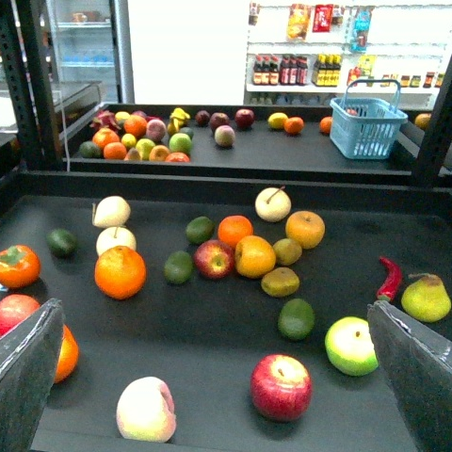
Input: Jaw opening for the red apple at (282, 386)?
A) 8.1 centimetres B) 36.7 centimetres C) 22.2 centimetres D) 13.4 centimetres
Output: A
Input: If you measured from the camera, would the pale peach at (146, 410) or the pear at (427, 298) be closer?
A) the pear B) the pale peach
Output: B
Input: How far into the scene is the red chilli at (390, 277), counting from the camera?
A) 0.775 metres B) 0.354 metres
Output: A
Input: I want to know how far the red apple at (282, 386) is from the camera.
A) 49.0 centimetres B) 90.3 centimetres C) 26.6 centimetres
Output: A
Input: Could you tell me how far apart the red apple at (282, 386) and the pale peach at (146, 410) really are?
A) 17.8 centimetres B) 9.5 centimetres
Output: A
